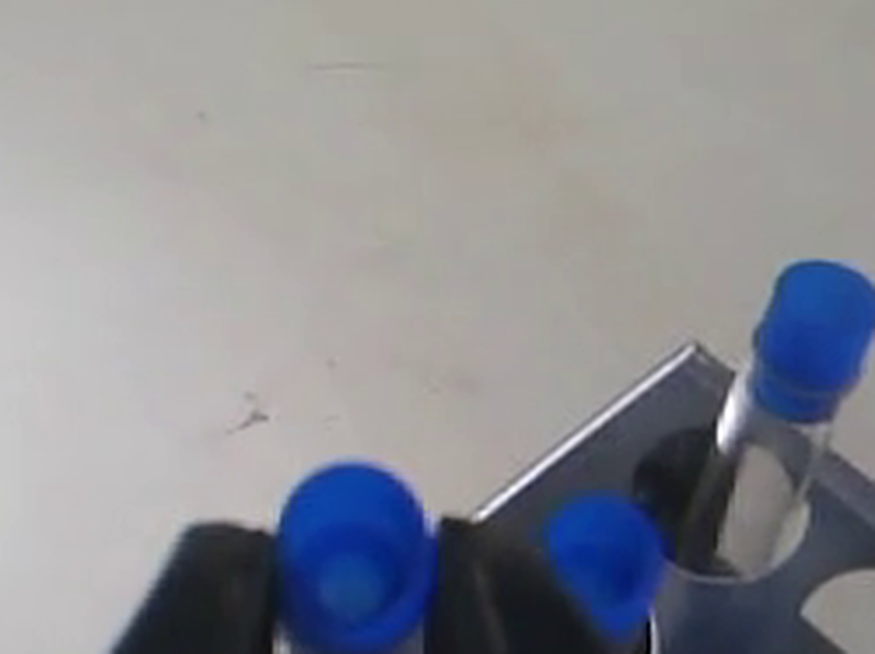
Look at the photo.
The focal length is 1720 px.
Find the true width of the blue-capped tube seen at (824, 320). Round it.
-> 1 cm
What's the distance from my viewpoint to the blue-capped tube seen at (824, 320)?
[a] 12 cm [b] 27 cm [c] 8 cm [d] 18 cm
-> d
